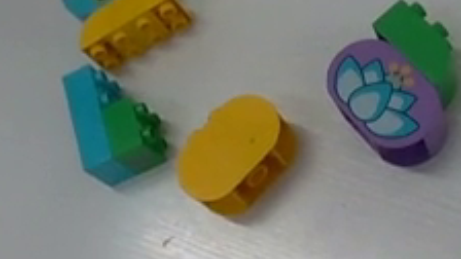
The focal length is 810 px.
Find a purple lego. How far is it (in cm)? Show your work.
Position in the image: (385, 99)
Endpoints: (339, 53), (437, 150)
Size in pixels = sqrt((437 - 339)^2 + (150 - 53)^2) = 138 px
True size: about 6.7 cm
Distance = focal length * true size / size in pixels = 810 * 6.7 / 138 = 39.3 cm
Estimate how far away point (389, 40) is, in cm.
39.1
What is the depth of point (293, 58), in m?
0.446
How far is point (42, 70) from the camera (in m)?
0.520
